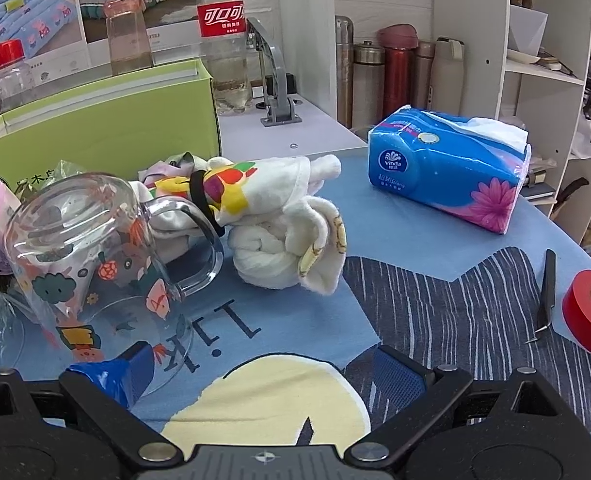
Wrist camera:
> Give me the range from the camera to the surface at column 42, row 32. [m] No need to be exact. Number only.
0.39
> Work out how far the surface at column 200, row 140 is from the camera's viewpoint. [m] No need to be exact. Number only.
0.30
> The surface at column 406, row 123 to the surface at column 63, row 37, how far (m)? No need to be exact. Number only.
0.52
> Camera-to-surface at column 447, row 73 range (m)? No need to be exact. Number only.
0.57
> What's the z-distance of the surface at column 63, row 37 from the camera (m)? No need to be exact. Number only.
0.41
> What's the distance from my viewpoint to the surface at column 530, row 387 (m)? No need to be exact. Number only.
0.07
> Which one is closer up, the surface at column 406, row 123 or the surface at column 29, row 18?
surface at column 406, row 123
